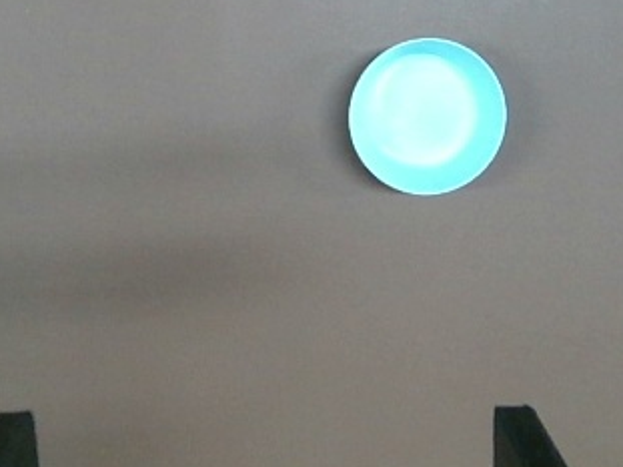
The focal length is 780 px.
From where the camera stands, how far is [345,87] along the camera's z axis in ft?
2.051

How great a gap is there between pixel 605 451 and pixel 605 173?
24.8cm

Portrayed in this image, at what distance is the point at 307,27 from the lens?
0.614 meters

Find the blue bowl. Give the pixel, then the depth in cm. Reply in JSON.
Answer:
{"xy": [427, 117], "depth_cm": 62.0}

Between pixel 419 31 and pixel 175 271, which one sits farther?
pixel 175 271

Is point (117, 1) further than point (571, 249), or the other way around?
point (571, 249)

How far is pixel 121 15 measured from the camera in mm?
609

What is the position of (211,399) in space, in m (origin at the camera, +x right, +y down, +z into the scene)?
(-0.086, 0.141, 0.689)

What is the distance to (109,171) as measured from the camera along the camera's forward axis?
642 mm

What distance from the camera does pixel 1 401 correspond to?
2.250 ft

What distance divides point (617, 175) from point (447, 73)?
0.561 feet

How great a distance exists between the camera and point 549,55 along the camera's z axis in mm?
617

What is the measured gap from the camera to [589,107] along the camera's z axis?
0.628 m

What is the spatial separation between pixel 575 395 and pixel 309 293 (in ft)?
0.814

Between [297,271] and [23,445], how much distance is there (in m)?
0.513

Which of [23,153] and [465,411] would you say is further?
[465,411]

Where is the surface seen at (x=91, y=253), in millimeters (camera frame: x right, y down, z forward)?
(-185, 16, 659)

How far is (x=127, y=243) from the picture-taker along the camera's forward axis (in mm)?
658
